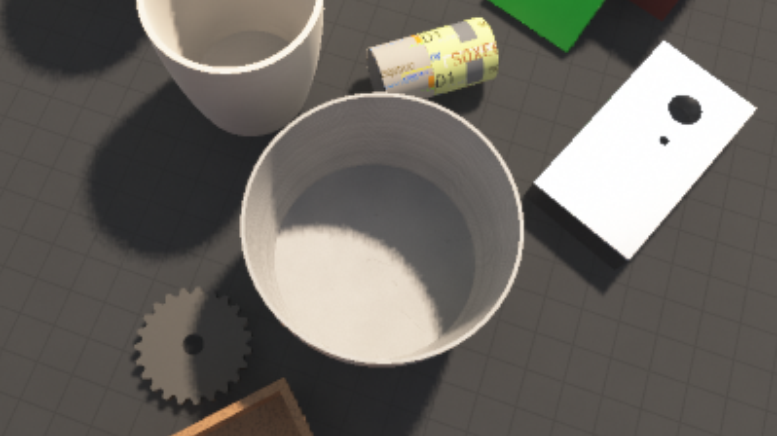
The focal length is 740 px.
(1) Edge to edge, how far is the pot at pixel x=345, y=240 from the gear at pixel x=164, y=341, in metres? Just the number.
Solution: 0.02
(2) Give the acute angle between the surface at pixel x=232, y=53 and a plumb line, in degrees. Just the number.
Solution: 90
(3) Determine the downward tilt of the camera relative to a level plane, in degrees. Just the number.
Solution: 72
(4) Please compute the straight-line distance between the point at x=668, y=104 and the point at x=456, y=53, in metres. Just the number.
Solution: 0.12
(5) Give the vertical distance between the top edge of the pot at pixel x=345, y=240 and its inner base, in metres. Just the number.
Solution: 0.06
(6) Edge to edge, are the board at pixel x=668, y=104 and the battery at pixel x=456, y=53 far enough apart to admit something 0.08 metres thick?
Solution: nope
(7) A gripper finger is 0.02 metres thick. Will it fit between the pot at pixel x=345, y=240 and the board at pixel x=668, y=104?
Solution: yep
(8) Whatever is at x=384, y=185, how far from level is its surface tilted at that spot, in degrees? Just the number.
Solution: 0
